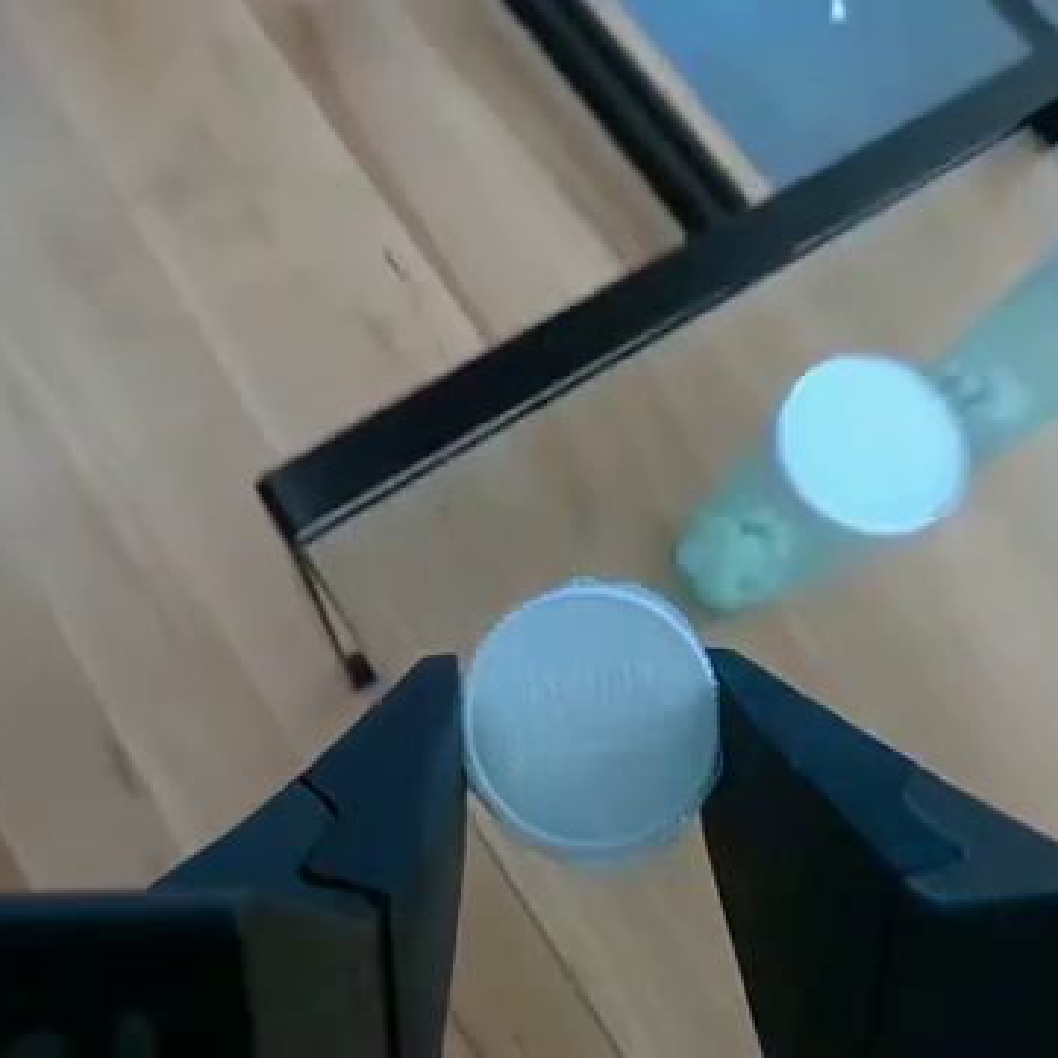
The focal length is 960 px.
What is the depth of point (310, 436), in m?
0.341
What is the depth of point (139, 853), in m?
0.296
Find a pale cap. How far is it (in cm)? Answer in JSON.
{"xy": [586, 715], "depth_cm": 9.2}
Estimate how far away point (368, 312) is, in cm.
35.8
